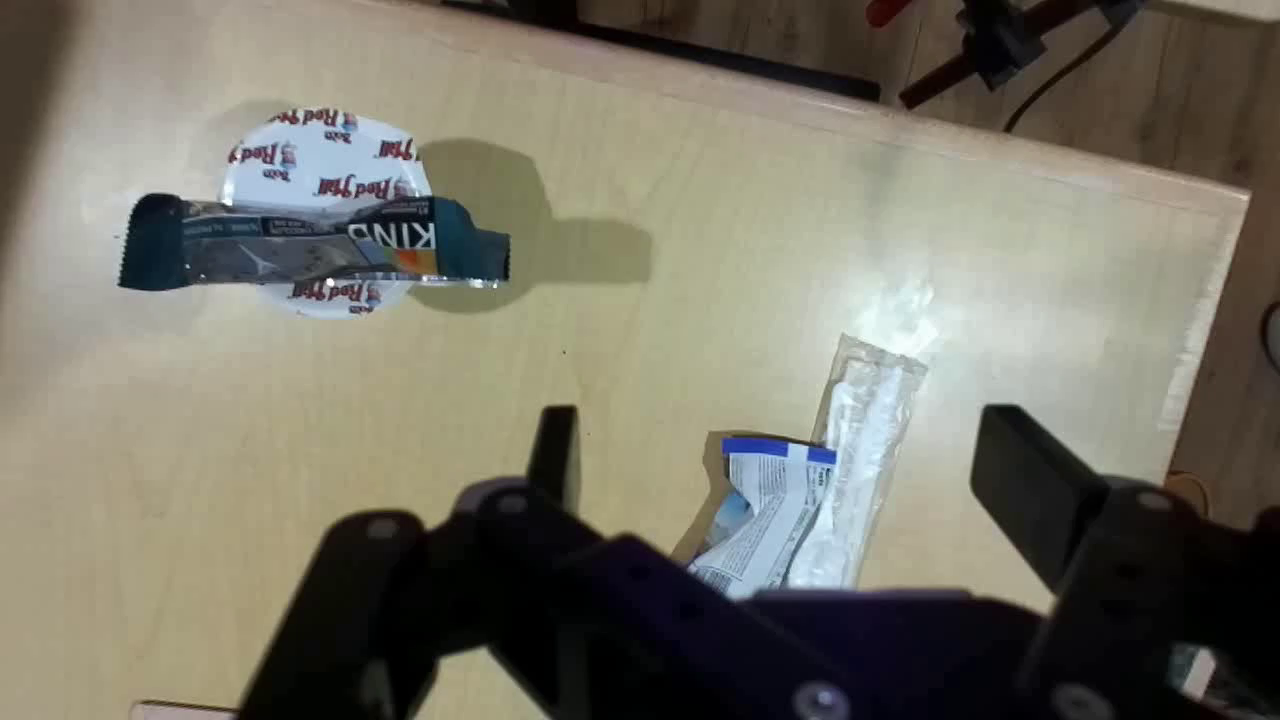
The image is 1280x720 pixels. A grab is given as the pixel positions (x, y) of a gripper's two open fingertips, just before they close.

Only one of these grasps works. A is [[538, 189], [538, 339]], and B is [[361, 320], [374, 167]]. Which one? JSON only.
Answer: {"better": "B", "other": "misses"}

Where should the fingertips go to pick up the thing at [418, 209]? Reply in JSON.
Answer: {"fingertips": [[285, 187], [389, 327]]}

